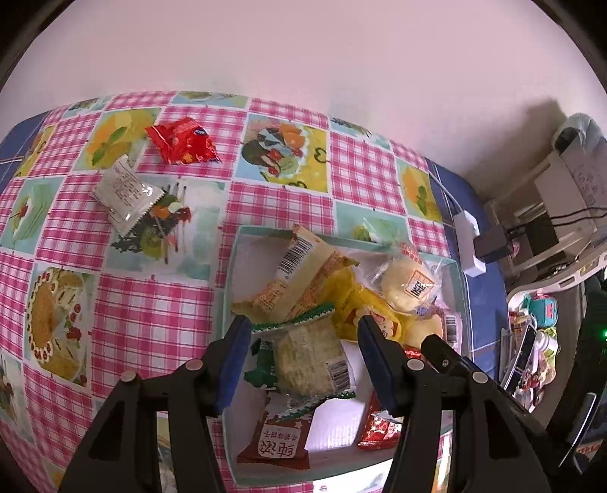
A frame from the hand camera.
**Question:** Where in the image do you see a red packet, and how far from the camera (in cm)?
**Answer:** (180, 140), 18.8 centimetres

**Question:** Locate a green-edged cracker packet and estimate the distance from the camera (cm).
**Answer:** (307, 359), 14.4 centimetres

**Question:** Locate a brown sachet and estimate the distance from the camera (cm).
**Answer:** (283, 441), 14.6 centimetres

